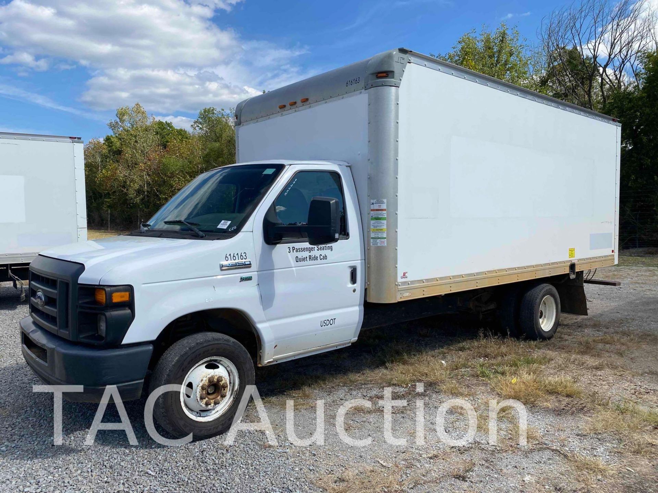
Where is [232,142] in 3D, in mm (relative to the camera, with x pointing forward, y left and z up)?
(31766, 5890, 6307)

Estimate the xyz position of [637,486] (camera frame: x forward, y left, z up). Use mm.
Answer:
(3506, -2072, -1614)

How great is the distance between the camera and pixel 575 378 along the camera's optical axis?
5664mm

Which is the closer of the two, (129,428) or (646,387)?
(129,428)

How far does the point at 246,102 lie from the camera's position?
6.62 meters

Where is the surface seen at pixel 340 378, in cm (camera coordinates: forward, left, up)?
(573, -12, -145)

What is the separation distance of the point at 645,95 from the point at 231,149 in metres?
21.4

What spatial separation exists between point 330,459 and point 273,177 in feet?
7.87

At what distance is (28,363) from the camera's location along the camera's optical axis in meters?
4.36

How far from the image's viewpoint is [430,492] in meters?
3.43

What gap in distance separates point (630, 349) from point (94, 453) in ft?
21.2

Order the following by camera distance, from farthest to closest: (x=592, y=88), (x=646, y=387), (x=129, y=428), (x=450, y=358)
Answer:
(x=592, y=88), (x=450, y=358), (x=646, y=387), (x=129, y=428)

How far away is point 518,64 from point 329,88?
70.4 feet

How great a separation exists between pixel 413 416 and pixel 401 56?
3377 millimetres

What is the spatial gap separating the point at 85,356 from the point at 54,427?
1.23 m

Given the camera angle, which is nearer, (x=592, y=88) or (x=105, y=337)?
(x=105, y=337)

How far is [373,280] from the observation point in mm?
5070

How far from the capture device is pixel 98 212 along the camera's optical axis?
44281 millimetres

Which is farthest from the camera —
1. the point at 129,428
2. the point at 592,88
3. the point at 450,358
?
the point at 592,88

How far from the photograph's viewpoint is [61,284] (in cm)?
393

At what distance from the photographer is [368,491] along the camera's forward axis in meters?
3.42

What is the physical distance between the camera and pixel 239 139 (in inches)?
264
